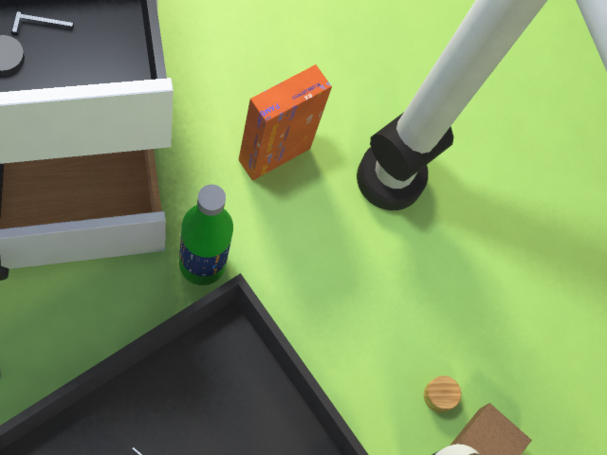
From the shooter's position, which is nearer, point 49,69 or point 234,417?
point 49,69

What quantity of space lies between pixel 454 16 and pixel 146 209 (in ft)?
1.788

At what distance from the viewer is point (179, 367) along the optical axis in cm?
122.6

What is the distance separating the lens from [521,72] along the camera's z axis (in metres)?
1.446

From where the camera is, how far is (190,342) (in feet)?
4.064

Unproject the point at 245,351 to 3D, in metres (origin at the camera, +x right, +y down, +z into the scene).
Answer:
(-0.073, 0.155, 1.245)

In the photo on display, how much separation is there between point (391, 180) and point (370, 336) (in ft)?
0.670

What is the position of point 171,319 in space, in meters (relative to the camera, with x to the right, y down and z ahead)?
(-0.156, 0.109, 1.172)

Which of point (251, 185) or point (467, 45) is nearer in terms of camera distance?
point (467, 45)

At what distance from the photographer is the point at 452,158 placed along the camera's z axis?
1382 mm

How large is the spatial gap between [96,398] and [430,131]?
512mm

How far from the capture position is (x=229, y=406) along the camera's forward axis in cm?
121.8

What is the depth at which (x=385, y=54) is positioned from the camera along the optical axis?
1.424 metres

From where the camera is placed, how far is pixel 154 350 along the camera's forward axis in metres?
1.222

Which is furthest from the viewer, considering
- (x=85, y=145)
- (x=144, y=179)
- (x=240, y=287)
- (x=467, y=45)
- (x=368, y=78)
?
(x=368, y=78)

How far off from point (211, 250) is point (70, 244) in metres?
0.178

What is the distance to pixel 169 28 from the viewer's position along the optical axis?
1390 mm
